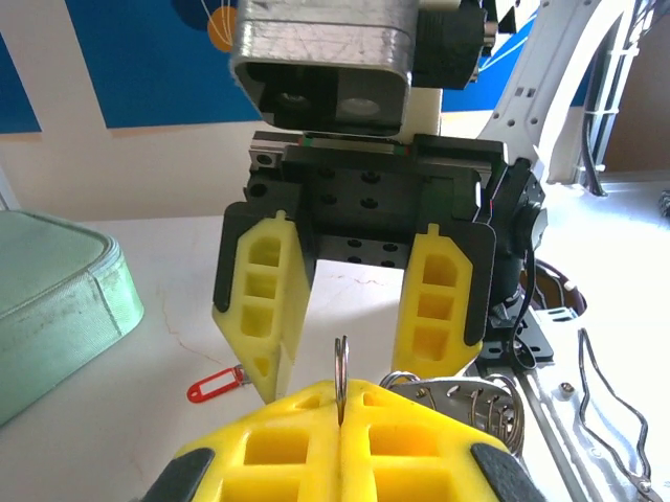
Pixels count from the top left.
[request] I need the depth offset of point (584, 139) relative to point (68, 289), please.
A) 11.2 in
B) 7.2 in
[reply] A)
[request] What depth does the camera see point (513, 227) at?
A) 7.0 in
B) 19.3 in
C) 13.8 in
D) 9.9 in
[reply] C)
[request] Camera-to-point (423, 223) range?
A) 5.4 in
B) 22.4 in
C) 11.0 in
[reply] A)
